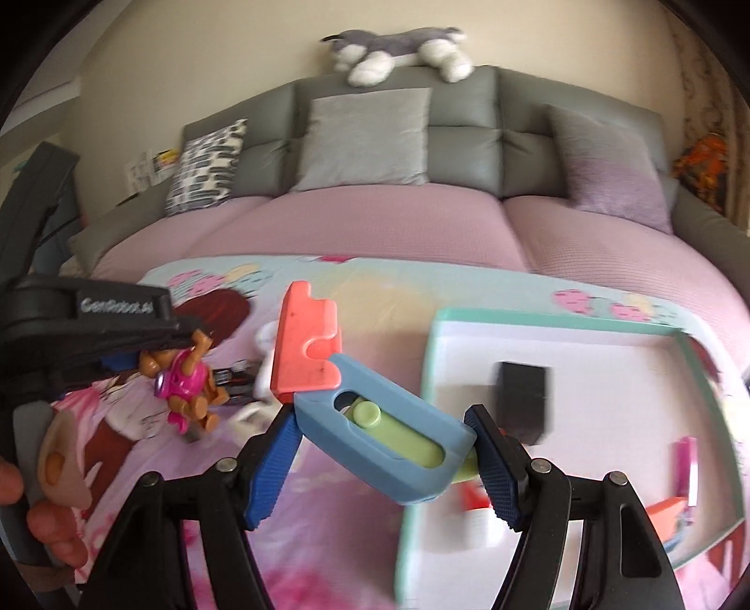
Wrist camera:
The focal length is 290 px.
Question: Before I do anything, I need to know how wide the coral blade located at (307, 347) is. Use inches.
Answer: 1.2 in

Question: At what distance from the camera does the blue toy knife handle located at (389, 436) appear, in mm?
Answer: 97 mm

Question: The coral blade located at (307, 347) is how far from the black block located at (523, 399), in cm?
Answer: 13.8 cm

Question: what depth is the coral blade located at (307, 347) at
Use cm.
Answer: 12.1 cm

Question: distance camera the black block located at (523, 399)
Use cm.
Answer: 16.8 cm

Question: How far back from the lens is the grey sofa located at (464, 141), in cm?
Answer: 73.9 cm

